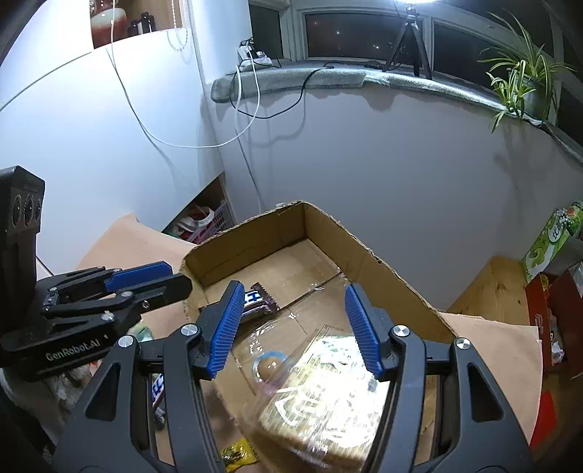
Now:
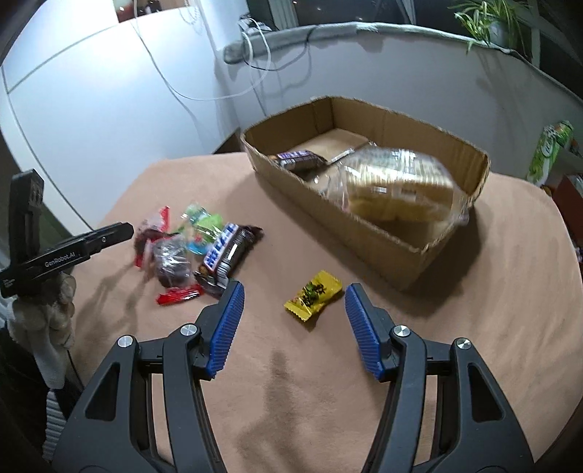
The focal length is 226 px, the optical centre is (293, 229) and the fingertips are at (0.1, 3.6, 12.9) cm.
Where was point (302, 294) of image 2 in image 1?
[223, 455]
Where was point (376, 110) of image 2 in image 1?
[355, 245]
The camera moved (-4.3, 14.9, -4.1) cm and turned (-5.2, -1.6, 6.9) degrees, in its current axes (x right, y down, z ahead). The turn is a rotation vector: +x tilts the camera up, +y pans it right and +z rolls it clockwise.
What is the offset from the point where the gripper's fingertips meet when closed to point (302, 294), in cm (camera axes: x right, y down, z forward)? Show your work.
In image 1: (223, 455)
Lens distortion: too large to triangulate
Estimated depth ~ 17.5 cm
Right of the camera ~ 0.8 cm
Down from the camera ~ 5.2 cm
From the fingertips = (right, down, depth) - fingertips = (0.8, 5.2, 17.5) - (0.1, 3.6, 12.9) = (0.7, 1.6, 4.6) cm
Between the fingers? no
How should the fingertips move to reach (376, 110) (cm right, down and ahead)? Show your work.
In image 1: (355, 245)
Lens distortion: too large to triangulate
Estimated depth ~ 25.8 cm
Right of the camera ~ 11.2 cm
Down from the camera ~ -16.1 cm
From the fingertips = (right, down, depth) - fingertips = (11.2, -16.1, 25.8) - (0.1, 3.6, 12.9) = (11.1, -19.7, 12.9) cm
Between the fingers? no
